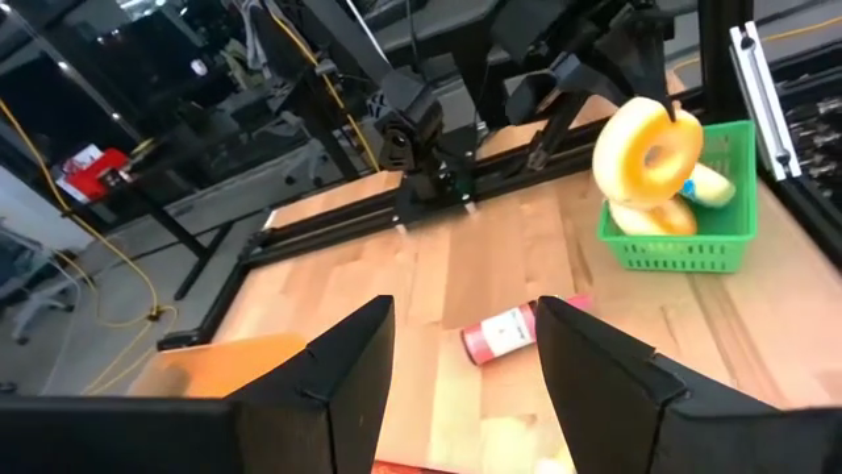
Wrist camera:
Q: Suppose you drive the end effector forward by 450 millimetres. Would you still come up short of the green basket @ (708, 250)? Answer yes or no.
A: no
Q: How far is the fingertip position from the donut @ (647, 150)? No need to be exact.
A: about 25 centimetres
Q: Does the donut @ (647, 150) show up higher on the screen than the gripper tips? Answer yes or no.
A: yes
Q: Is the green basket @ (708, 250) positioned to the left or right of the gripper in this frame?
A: right
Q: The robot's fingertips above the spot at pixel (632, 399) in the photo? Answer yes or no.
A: yes
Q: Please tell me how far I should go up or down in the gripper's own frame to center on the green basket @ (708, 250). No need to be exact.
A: 7 centimetres down
